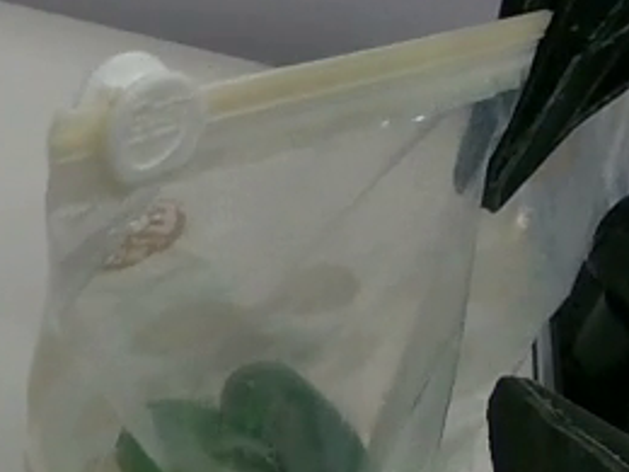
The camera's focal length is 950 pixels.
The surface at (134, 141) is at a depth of 11.7 centimeters.
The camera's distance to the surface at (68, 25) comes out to 77.2 centimeters.
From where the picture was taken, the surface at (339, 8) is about 79.9 centimeters away.
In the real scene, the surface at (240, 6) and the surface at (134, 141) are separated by 71.2 centimeters, point to point.
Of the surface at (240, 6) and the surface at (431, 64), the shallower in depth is the surface at (431, 64).
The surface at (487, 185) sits 21.1 centimeters from the camera.
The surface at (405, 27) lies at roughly 80.5 centimeters from the camera.
